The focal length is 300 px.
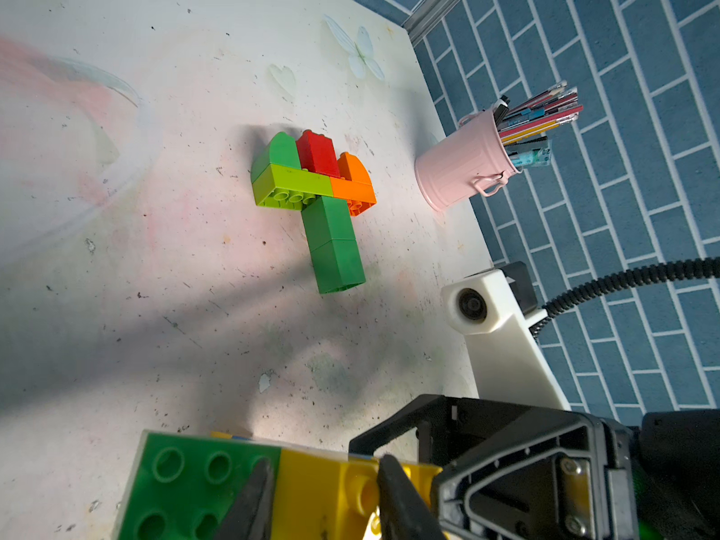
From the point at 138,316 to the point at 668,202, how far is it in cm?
72.0

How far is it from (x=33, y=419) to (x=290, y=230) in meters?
0.204

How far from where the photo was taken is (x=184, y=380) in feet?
0.582

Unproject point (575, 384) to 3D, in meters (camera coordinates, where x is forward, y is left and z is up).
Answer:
(0.663, -0.435, -0.223)

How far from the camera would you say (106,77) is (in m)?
0.194

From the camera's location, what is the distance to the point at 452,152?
455mm

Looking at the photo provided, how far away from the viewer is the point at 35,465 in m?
0.120

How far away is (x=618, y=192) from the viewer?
566 mm

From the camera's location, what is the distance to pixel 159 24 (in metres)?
0.234

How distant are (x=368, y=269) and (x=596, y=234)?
1.575 feet

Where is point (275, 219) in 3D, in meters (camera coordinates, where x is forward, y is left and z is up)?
(0.265, 0.077, 0.041)

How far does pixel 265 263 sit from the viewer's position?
0.246 m

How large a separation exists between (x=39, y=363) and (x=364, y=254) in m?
0.274

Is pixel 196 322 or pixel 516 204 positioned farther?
pixel 516 204

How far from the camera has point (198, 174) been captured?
22.3cm

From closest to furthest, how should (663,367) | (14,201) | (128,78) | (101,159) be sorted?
(14,201), (101,159), (128,78), (663,367)

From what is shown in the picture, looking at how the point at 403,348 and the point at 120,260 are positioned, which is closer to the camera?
the point at 120,260

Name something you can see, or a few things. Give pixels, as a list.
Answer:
- green brick [188,482]
